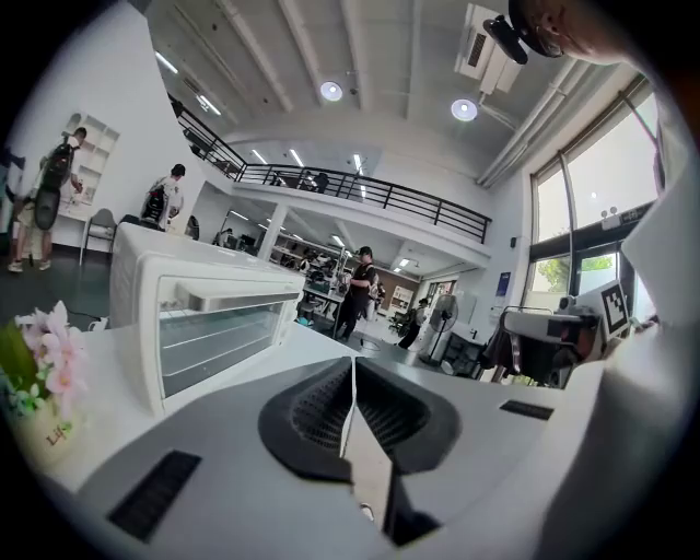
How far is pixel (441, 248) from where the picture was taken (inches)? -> about 125.1 in
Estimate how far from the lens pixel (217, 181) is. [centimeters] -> about 361.6 cm
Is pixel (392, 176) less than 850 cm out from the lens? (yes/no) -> yes
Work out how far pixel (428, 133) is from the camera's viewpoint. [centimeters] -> about 327.6 cm
